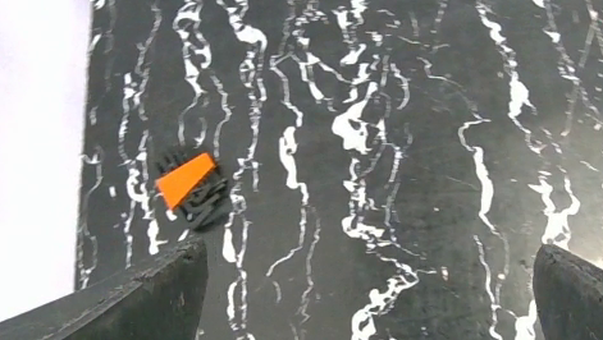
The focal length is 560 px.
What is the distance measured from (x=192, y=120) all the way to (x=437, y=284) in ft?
0.838

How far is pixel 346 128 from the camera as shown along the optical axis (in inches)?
16.77

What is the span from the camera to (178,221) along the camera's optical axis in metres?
0.462

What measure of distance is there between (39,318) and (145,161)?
41.3 centimetres

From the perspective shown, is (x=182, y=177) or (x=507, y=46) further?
(x=182, y=177)

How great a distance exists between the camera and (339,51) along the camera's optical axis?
452 mm

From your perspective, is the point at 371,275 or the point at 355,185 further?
the point at 355,185

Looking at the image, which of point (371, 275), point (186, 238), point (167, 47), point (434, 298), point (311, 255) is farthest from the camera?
point (167, 47)

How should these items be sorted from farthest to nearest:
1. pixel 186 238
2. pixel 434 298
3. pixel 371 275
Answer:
pixel 186 238
pixel 371 275
pixel 434 298

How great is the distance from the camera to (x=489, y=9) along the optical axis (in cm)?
40.8

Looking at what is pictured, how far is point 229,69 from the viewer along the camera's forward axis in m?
0.494

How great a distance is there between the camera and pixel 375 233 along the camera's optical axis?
0.387 m

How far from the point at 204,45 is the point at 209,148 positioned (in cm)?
10.4

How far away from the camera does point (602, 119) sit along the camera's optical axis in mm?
345

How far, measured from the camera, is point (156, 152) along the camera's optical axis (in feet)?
1.629

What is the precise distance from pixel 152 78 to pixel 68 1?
0.546 feet

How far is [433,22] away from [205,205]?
229 millimetres

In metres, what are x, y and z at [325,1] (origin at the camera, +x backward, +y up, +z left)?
(-0.476, 0.143, -0.022)

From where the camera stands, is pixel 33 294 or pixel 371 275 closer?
pixel 371 275

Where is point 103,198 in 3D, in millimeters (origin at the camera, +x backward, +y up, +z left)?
(-505, -26, 170)

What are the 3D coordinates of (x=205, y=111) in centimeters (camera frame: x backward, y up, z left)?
(-48.9, 4.9, 8.0)

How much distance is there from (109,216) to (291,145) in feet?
0.572

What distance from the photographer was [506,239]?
0.347 m
